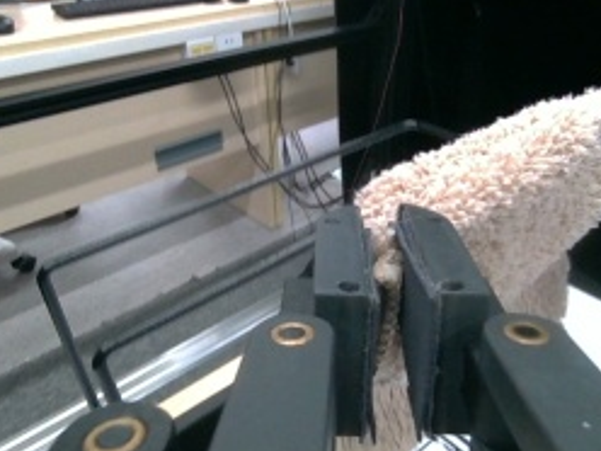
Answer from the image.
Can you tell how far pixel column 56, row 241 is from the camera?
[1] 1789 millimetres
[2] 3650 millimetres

[1]

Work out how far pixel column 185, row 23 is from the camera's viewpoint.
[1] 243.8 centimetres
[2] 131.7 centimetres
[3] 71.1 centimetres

[2]

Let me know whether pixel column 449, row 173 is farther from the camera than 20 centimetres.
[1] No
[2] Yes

[1]

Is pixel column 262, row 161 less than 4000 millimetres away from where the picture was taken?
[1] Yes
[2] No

[1]

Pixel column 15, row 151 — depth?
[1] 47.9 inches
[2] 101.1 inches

[1]

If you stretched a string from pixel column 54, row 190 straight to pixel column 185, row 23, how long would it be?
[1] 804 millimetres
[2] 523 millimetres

[2]

